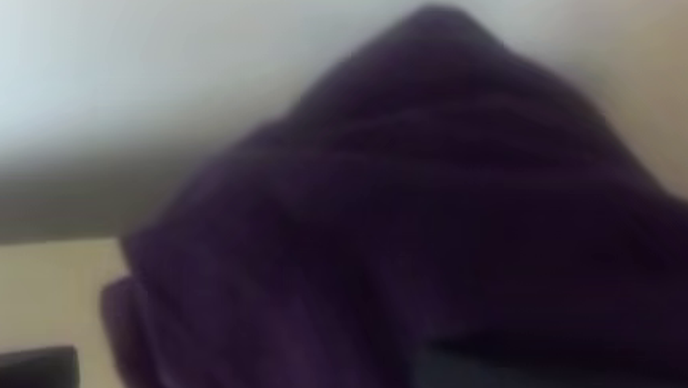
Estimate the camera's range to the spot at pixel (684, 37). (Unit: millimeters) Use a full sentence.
The depth of the spot at pixel (684, 37) is 440 millimeters.
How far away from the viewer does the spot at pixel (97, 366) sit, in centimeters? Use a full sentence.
The estimated depth of the spot at pixel (97, 366) from the camera is 28.5 centimeters.
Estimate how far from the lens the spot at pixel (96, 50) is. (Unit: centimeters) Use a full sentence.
From the viewpoint of this photo, the spot at pixel (96, 50) is 44.0 centimeters away.
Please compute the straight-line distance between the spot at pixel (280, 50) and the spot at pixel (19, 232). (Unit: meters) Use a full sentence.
In the real scene, the spot at pixel (280, 50) and the spot at pixel (19, 232) are separated by 0.476 meters, point to point.
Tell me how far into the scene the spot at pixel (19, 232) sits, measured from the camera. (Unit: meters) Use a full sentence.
Seen from the camera, the spot at pixel (19, 232) lies at a depth of 0.660 meters.
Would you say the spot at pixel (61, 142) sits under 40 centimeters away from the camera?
No.
